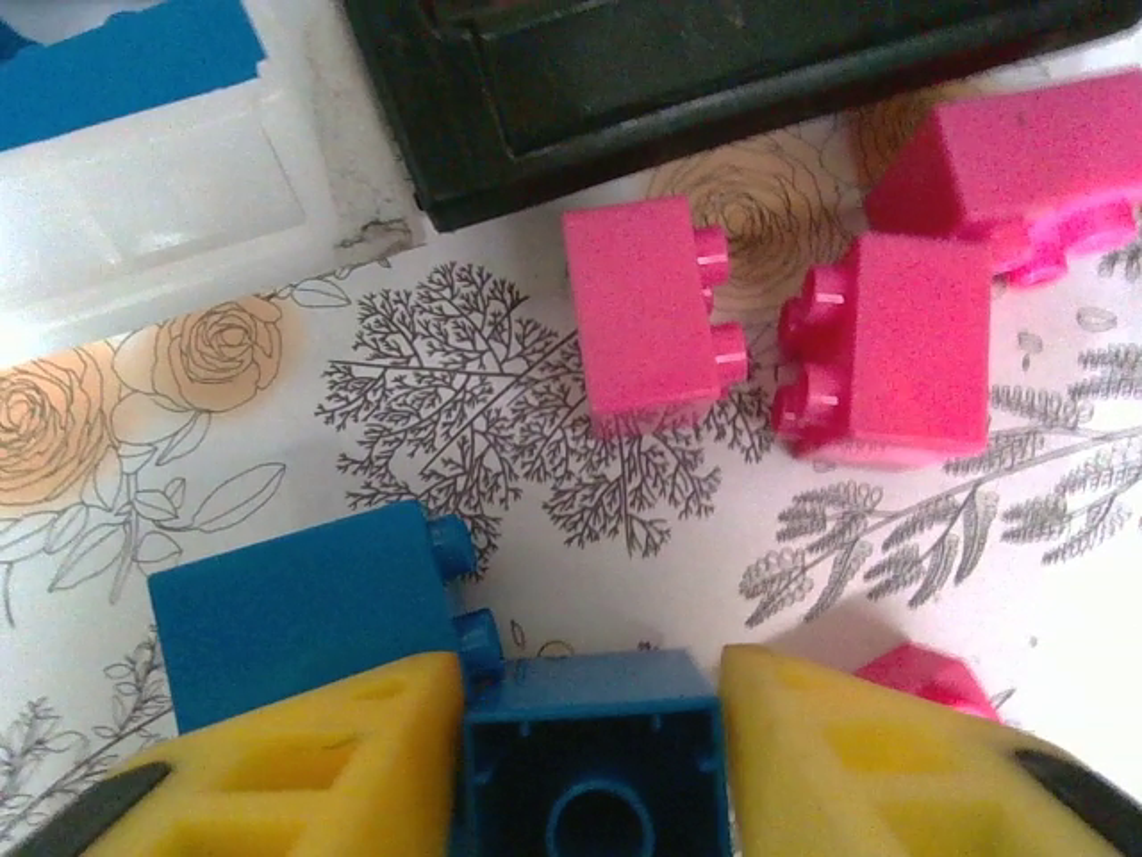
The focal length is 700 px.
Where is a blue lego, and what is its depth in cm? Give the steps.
Position in the image: (598, 768)
Edges: (464, 753), (721, 753)
Apparent span = 721 - 464 = 257 px
True span ~ 3.1 cm
Depth = focal length * true span / apparent span = 700 * 3.1 / 257 = 8.4 cm
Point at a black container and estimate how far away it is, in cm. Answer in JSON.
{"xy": [589, 143], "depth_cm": 10.4}
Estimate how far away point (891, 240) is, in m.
0.10
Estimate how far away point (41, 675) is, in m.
0.13
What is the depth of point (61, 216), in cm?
9.8
